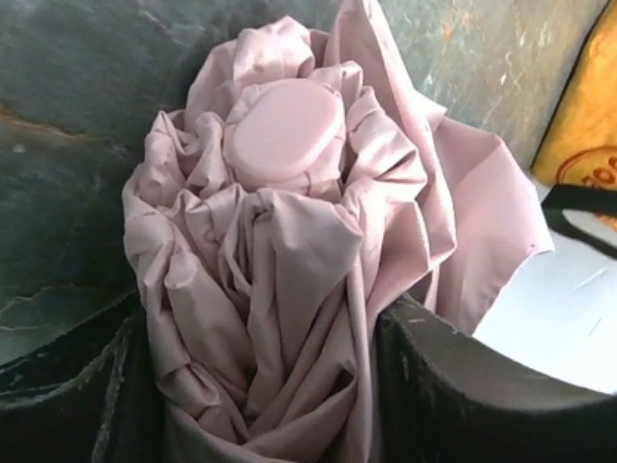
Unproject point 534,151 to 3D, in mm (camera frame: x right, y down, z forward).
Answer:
(252, -90, 658)

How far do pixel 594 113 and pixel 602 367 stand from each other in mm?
367

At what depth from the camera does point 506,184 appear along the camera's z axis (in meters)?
0.149

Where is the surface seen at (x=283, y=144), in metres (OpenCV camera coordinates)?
(-0.005, -0.016, 0.108)

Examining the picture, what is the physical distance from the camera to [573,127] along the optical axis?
2.002ft

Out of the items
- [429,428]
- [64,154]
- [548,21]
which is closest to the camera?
[429,428]

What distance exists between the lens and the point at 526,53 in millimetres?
359

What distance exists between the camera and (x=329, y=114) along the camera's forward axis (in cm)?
11.2

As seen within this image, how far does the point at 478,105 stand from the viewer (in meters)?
0.328

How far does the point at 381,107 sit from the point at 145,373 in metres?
0.077

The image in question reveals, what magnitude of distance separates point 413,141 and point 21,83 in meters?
0.083

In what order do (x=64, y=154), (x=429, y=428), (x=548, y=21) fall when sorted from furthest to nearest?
1. (x=548, y=21)
2. (x=64, y=154)
3. (x=429, y=428)

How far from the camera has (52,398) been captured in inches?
2.61

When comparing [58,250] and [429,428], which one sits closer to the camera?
[429,428]

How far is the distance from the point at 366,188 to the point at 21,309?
7.1 cm

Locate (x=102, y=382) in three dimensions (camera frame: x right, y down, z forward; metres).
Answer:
(-0.028, 0.021, 0.079)

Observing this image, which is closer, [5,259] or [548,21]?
[5,259]

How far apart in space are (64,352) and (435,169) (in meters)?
0.086

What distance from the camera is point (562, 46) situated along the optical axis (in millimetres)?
458

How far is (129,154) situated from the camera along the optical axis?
0.112 m

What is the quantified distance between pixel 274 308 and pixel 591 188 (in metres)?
0.631

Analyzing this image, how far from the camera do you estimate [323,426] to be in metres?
0.107

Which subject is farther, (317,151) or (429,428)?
(317,151)
